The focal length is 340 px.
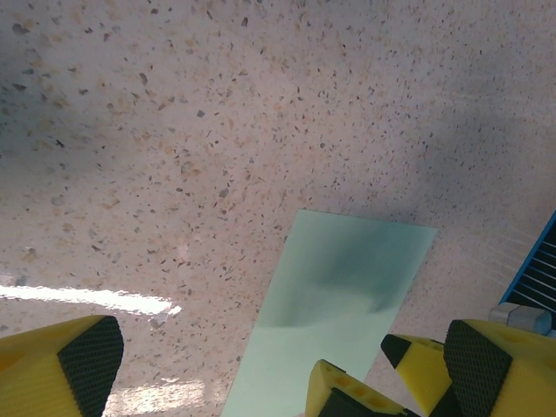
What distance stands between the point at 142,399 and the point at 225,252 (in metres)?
0.09

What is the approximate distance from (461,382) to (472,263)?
0.40 meters

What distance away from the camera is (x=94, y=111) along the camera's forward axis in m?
0.12

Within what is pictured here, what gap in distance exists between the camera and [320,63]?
6.50 inches

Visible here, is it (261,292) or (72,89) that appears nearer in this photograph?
(72,89)

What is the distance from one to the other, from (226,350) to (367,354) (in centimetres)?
19.1

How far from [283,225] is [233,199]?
40 mm

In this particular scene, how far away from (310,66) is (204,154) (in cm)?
6.7

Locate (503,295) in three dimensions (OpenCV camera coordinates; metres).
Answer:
(0.410, 0.157, 0.611)

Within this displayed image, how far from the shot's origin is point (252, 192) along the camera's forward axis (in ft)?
0.56

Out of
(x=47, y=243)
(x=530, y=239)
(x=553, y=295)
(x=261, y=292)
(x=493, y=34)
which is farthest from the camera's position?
(x=553, y=295)

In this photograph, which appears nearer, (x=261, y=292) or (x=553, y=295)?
(x=261, y=292)

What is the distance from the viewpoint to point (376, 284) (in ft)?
0.96

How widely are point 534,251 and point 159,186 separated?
0.71 meters

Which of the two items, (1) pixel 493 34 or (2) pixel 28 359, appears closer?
(2) pixel 28 359

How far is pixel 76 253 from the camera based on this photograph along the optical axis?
13.1cm

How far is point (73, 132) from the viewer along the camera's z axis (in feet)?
0.38

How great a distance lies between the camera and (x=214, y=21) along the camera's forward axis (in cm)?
12.8

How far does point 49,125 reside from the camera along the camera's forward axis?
0.11 meters

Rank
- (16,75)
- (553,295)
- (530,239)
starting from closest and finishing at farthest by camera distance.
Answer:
(16,75)
(530,239)
(553,295)

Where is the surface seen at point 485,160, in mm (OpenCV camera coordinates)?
(202, -47, 327)

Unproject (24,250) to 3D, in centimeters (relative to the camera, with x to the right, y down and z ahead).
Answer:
(-9.1, 1.5, 12.0)

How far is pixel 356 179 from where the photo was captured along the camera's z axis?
21.8 cm
